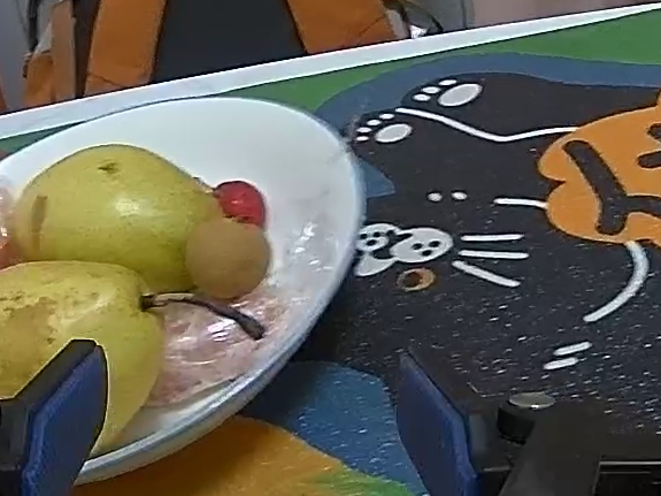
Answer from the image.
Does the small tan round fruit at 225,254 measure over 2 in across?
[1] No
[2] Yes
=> 1
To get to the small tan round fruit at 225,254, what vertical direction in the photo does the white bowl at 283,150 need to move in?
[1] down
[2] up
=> 1
